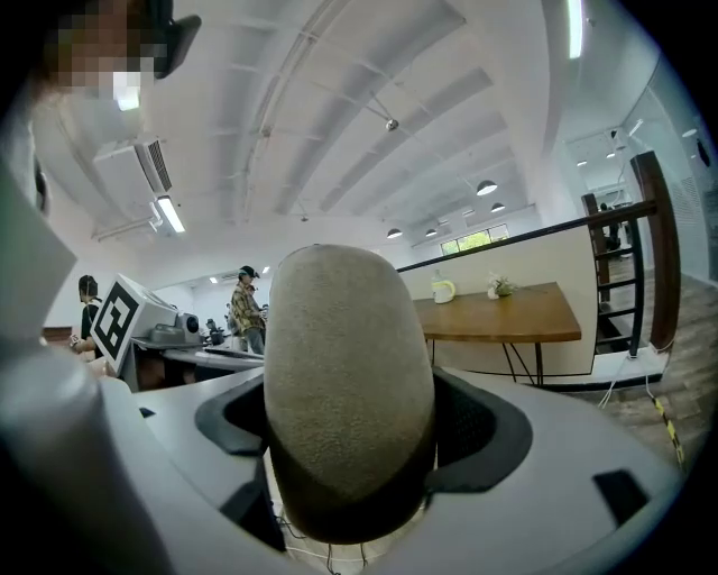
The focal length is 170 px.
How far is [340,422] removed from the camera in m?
0.070

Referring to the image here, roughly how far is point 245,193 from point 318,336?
13.112 ft

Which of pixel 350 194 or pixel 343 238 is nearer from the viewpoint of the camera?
pixel 350 194

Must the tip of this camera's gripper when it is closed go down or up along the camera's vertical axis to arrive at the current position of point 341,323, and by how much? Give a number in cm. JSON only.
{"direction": "up", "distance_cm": 3.3}

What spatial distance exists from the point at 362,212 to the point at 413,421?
6018 mm

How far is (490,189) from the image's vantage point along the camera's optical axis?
296.3cm

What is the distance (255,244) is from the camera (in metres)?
3.964

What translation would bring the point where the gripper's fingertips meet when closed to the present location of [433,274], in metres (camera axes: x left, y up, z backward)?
(-0.568, 0.128, -1.095)

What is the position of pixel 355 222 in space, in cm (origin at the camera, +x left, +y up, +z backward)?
(11.3, 209.6, -556.3)

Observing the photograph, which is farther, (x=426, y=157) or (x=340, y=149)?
(x=426, y=157)

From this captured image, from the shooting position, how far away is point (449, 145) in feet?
9.815

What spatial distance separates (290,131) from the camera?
80.91 inches

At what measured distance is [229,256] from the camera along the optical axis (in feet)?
11.845

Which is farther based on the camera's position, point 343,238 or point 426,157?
point 343,238

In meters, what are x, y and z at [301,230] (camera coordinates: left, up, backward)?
(1.653, 1.556, -4.641)

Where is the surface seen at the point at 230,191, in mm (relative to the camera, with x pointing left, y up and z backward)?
(2520, 1836, -2624)

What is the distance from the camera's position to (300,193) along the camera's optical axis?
371.3 cm

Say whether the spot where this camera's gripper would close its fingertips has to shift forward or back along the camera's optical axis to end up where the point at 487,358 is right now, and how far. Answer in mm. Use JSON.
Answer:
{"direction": "forward", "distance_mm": 880}

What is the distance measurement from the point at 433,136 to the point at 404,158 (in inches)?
33.96

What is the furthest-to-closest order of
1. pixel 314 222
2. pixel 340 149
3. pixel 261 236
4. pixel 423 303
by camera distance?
pixel 314 222, pixel 261 236, pixel 340 149, pixel 423 303

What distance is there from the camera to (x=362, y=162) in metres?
3.588

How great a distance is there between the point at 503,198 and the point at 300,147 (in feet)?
20.134

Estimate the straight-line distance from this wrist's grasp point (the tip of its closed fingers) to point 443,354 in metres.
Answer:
1.456

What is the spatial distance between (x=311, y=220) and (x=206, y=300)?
376.2cm

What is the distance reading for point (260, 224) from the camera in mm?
4042

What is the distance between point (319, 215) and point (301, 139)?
2.676m

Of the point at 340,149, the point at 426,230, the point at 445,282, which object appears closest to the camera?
the point at 445,282
